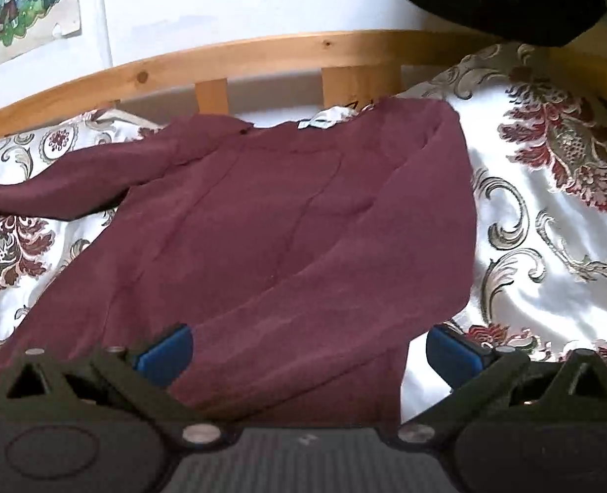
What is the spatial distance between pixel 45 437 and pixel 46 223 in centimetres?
45.4

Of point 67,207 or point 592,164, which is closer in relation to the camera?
point 592,164

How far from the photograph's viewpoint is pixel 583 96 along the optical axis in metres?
0.315

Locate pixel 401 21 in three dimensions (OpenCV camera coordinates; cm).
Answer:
(15.6, -36.0, 49.6)

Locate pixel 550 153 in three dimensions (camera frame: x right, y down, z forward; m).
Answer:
(0.239, -0.089, 0.288)

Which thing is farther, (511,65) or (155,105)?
(155,105)

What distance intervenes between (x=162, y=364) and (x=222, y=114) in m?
0.477

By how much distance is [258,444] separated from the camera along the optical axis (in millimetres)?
54

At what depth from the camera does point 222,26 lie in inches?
19.77

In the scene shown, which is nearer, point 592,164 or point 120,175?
point 592,164

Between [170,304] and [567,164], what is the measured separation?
0.391 meters

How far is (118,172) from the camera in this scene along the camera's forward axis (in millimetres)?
426

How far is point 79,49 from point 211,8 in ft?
0.848

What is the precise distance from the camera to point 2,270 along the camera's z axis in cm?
33.2

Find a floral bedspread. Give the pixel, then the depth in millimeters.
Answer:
[578,267], 237 millimeters

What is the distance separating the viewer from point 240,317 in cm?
27.2

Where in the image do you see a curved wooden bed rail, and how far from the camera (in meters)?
(257, 50), 0.470 meters

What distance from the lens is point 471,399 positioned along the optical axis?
0.215 feet

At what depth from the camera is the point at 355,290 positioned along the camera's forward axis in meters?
0.277
